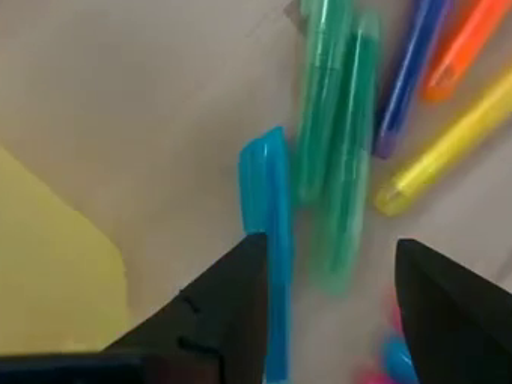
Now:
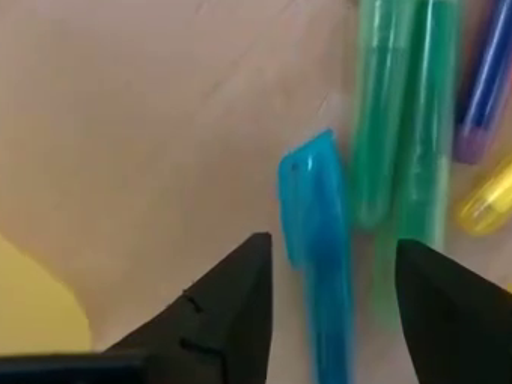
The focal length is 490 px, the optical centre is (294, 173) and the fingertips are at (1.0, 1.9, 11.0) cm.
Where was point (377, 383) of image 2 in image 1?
[315, 332]
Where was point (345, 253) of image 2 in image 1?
[287, 220]
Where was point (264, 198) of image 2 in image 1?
[228, 175]
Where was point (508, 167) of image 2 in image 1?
[412, 164]
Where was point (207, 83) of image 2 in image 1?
[192, 83]
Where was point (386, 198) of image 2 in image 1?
[321, 179]
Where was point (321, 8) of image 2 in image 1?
[279, 34]
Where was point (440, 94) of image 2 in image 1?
[364, 104]
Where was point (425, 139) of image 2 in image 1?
[352, 136]
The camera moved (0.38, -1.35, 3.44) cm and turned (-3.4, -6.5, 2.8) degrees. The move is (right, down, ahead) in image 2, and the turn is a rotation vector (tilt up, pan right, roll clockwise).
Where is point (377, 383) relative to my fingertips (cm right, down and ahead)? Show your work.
In image 1: (315, 332)
Lens distortion: small
With the camera's turn undone = (315, 332) rotated by (3.4, 6.5, -2.8) degrees = (377, 300)
Parallax in y = 300 - 383 = -83 px
Pixels from centre = 300 - 173 = 127 px
Depth = (focal length × move down - pixels from centre × move ahead) / parallax = (490 × (-1.35) - 127 × 3.44) / (-83) = (-661.5 - 436.88) / (-83) = -1098.38 / (-83) = 13.2 cm
Right of the camera = (x - centre x) × depth / focal length = (377 - 294) × 13.2 / 490 = 2.2 cm
Down from the camera = (y - centre y) × depth / focal length = (383 - 173) × 13.2 / 490 = 5.7 cm
Offset = (right, down, depth) - fingertips = (2.2, 5.7, 13.2) - (1.0, 1.9, 11.0) = (1.2, 3.8, 2.2) cm
Between the fingers? no
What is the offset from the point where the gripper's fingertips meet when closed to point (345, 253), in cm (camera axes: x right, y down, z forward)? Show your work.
In image 1: (287, 220)
Lens distortion: small
With the camera's turn undone = (287, 220) rotated by (3.4, 6.5, -2.8) degrees = (344, 190)
Parallax in y = 190 - 253 = -63 px
Pixels from centre = 190 - 173 = 17 px
Depth = (focal length × move down - pixels from centre × move ahead) / parallax = (490 × (-1.35) - 17 × 3.44) / (-63) = (-661.5 - 58.48) / (-63) = -719.98 / (-63) = 11.4 cm
Right of the camera = (x - centre x) × depth / focal length = (345 - 294) × 11.4 / 490 = 1.2 cm
Down from the camera = (y - centre y) × depth / focal length = (253 - 173) × 11.4 / 490 = 1.9 cm
Offset = (right, down, depth) - fingertips = (1.2, 1.9, 11.4) - (1.0, 1.9, 11.0) = (0.2, 0.0, 0.4) cm
Between the fingers? yes
